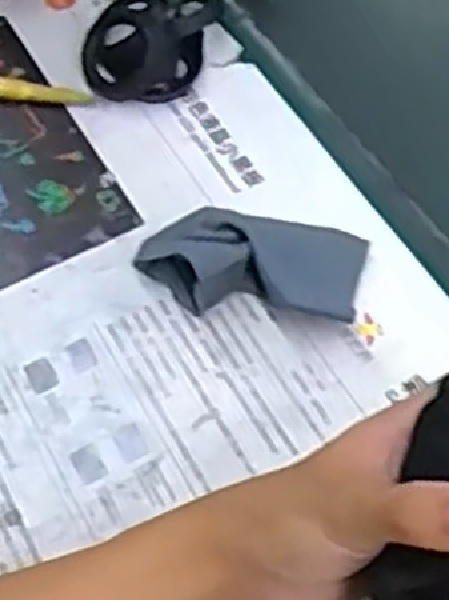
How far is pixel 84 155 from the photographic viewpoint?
619 mm

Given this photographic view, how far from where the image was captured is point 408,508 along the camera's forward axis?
38.2 cm

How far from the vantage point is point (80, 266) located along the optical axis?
0.582 m

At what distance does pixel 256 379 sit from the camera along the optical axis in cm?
54.6

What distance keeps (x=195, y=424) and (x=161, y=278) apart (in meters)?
0.092

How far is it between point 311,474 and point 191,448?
0.347 ft

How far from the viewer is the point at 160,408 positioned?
53.5 cm

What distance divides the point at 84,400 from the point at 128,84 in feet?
0.725

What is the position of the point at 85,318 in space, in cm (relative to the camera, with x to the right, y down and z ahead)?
(-8.1, 1.0, 56.1)

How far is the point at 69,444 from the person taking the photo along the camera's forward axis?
1.715ft

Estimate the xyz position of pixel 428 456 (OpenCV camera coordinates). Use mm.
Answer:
(82, 63, 403)

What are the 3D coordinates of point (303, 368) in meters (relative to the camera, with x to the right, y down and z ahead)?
(0.043, 0.038, 0.548)

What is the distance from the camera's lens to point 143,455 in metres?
0.520

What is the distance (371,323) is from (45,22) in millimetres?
340

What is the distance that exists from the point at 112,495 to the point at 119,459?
0.020 meters

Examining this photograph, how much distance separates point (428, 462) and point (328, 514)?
0.155ft

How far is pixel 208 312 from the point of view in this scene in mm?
564

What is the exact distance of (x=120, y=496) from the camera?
51.0 cm
